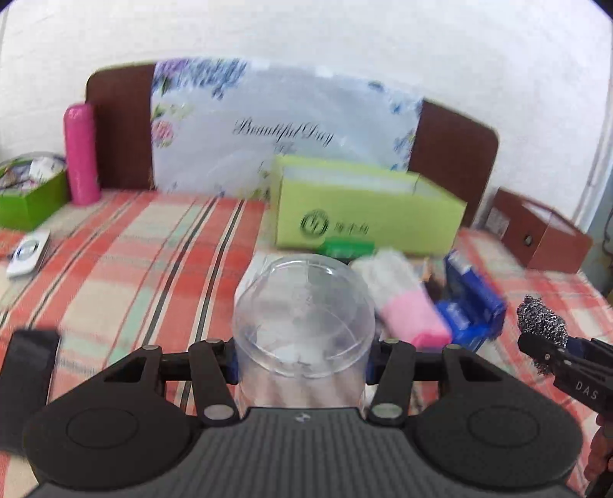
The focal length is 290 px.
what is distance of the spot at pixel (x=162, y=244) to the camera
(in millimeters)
355
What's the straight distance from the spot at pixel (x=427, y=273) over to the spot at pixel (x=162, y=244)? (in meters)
0.33
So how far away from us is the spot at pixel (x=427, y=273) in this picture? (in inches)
11
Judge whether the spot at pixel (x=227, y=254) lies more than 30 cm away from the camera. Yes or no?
Yes.
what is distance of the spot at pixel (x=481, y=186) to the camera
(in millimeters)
541
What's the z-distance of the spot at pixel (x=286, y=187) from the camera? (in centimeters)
33
